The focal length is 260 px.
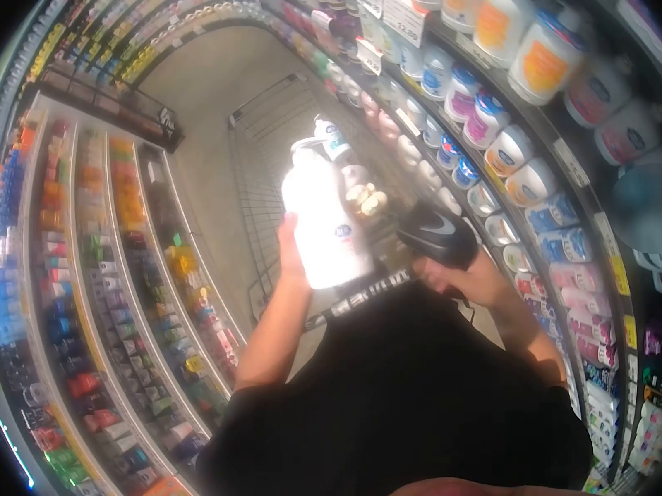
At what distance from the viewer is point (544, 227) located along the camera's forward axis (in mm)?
489

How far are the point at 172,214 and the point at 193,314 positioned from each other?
2.316 feet

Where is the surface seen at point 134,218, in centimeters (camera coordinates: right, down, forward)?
(-115.1, -16.8, 115.2)

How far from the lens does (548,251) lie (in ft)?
1.591

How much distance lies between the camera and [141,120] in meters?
1.370

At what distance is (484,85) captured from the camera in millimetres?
365

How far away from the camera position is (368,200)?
2.744 feet

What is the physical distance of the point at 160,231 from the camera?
132.2 centimetres

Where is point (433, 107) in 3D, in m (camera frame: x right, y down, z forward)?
(0.299, -0.414, 0.624)

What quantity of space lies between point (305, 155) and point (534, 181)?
50.4 centimetres

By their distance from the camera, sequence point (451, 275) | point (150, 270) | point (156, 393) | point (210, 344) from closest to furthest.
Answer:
point (451, 275) < point (156, 393) < point (150, 270) < point (210, 344)

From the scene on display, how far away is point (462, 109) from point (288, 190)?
1.740 ft

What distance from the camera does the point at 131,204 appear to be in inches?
46.27

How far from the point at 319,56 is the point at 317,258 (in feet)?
4.581

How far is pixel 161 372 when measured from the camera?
0.821 m

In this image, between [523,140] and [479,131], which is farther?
[479,131]

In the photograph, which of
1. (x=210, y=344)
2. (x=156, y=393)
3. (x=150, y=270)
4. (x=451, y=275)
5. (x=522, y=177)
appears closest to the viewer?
(x=451, y=275)

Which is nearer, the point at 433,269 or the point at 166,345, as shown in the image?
the point at 433,269

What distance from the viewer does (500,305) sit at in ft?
0.904

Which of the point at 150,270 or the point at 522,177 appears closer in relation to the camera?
the point at 522,177

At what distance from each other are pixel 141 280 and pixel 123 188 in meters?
0.640

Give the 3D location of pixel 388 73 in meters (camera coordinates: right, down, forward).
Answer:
(0.191, -0.587, 0.693)

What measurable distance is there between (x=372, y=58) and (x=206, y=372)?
60.66 inches
